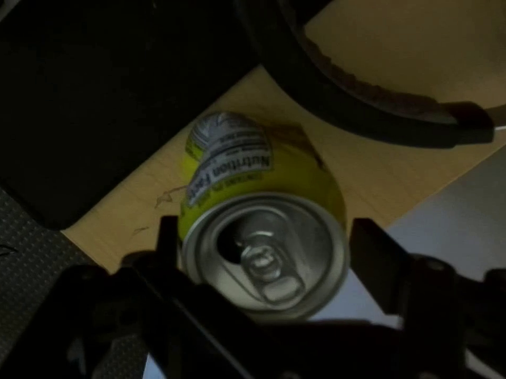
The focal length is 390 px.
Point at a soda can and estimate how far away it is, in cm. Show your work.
Pixel: (265, 221)
Opposite edges: (180, 210), (346, 223)
Span in pixels = √((346 - 180)² + (223 - 210)²) = 167 px
Actual span ≈ 6.1 cm
Distance from the camera = focal length · actual span / span in pixels = 390 · 6.1 / 167 = 14.2 cm
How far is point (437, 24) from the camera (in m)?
0.208
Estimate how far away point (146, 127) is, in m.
0.234
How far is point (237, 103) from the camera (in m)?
0.228
